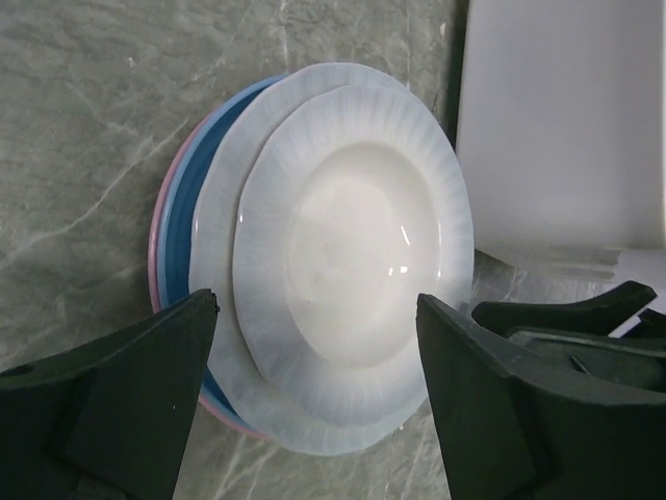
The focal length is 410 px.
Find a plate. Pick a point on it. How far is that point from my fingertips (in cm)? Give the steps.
Where the fingertips would meet: pixel (315, 301), depth: about 14.9 cm
Plate: pixel (385, 161), depth: about 23.1 cm
Ahead = object depth - fingertip depth = 23.1 - 14.9 = 8.2 cm
Right of the fingertips: about 3.6 cm
Down from the fingertips: about -6.9 cm
Straight-line distance = sqrt(ahead^2 + right^2 + down^2) = sqrt(8.2^2 + 3.6^2 + (-6.9)^2) = 11.3 cm
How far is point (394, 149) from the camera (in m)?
0.227
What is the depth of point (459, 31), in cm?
40.3
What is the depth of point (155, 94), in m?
0.199
